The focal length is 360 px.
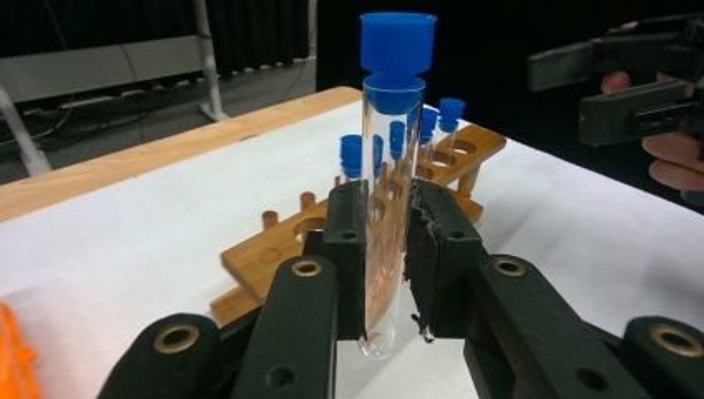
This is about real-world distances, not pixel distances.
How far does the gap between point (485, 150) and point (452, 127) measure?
0.048 metres

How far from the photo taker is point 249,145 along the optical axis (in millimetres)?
425

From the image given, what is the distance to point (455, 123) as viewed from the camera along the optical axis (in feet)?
0.810

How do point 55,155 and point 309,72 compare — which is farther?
point 309,72

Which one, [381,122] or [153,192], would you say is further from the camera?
[153,192]

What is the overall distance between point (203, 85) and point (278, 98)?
0.473 m

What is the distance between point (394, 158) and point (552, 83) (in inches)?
9.69

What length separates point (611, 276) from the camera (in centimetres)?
30.1

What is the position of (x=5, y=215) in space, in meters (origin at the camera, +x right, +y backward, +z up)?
(-0.316, -0.327, -0.014)

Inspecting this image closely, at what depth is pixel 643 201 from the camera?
39.4cm

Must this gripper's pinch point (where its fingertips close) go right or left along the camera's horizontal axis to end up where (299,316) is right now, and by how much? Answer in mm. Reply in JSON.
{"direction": "left", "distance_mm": 18}

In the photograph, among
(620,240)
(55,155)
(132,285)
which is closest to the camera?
(132,285)

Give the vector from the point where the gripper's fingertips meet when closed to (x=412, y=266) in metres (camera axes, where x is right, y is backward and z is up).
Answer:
(0.006, 0.020, -0.010)

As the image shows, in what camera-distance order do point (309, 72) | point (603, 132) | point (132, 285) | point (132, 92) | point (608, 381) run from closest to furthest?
1. point (608, 381)
2. point (603, 132)
3. point (132, 285)
4. point (132, 92)
5. point (309, 72)

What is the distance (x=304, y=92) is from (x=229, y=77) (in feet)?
1.630

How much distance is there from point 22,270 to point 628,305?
0.454 meters

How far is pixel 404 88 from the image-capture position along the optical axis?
6.6 centimetres

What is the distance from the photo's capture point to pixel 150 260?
0.275 m

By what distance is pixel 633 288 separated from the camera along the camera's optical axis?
11.47 inches

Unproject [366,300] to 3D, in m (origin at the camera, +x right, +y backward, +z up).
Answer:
(0.004, -0.091, -0.025)

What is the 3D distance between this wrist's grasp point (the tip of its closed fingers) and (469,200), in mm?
242

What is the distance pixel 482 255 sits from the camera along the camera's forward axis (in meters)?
0.077

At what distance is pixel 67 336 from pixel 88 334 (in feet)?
0.040

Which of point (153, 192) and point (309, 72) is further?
point (309, 72)

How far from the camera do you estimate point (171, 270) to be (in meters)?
0.269

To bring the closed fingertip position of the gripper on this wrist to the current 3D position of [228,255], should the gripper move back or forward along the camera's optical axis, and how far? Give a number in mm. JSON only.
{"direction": "forward", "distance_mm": 59}

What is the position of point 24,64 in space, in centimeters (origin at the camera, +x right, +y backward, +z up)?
(-115.7, -126.5, 48.0)
